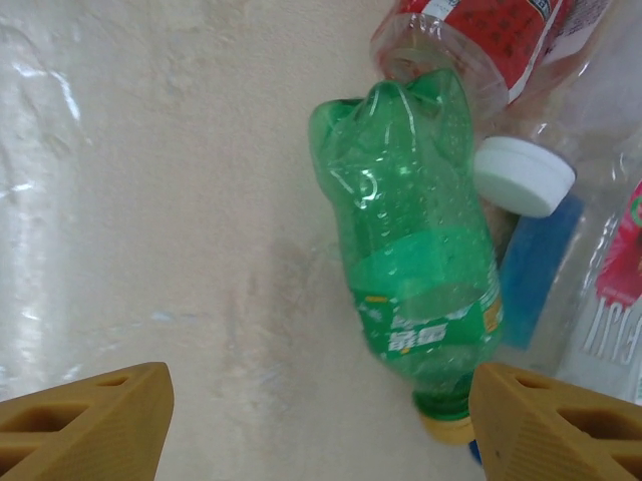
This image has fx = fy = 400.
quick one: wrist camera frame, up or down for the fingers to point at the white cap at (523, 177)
Shift up, then it points at the white cap at (523, 177).
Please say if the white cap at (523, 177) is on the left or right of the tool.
Right, judging by the image.
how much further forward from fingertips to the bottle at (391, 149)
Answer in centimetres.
Looks like 6.8 cm.
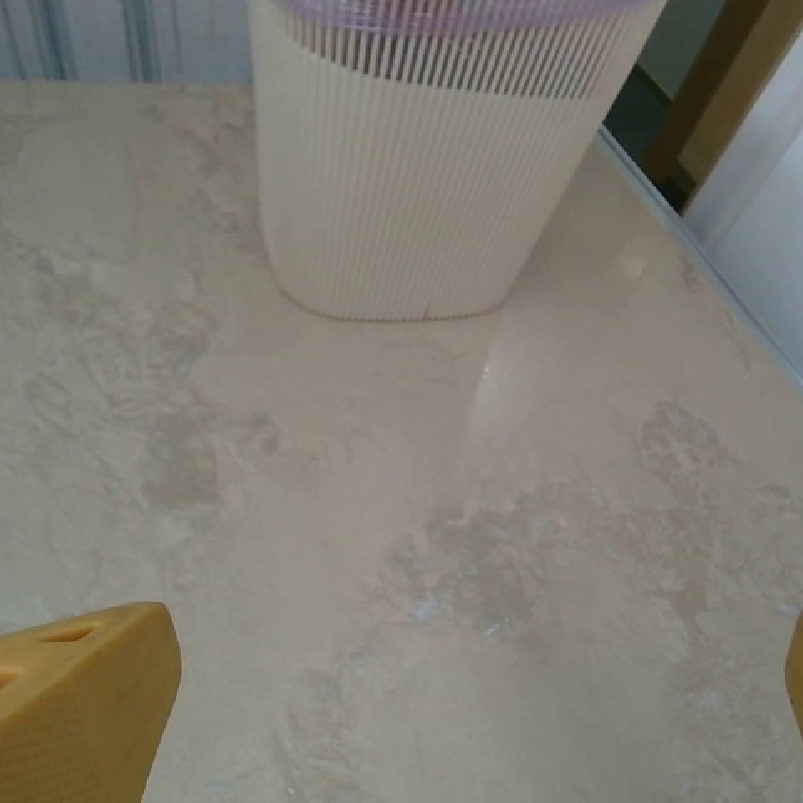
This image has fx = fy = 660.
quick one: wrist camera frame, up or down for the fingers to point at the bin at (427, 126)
Shift up, then it points at the bin at (427, 126).
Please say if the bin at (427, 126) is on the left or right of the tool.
Left, judging by the image.
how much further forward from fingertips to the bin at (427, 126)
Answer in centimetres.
Looks like 31.6 cm.
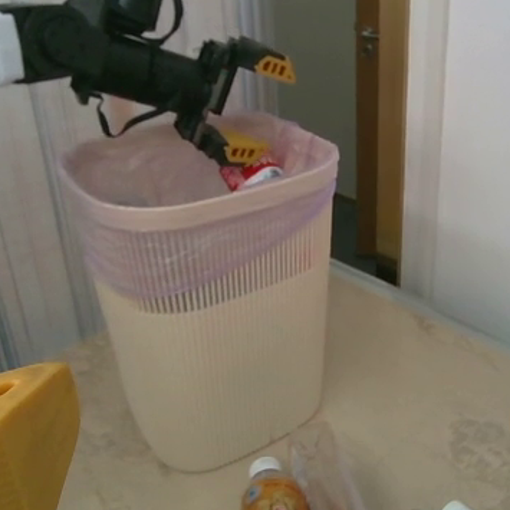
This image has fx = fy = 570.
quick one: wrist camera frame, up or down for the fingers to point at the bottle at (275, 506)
Shift down, then it points at the bottle at (275, 506).
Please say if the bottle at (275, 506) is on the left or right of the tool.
Left, judging by the image.
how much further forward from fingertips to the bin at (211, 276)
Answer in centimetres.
Looks like 31.2 cm.
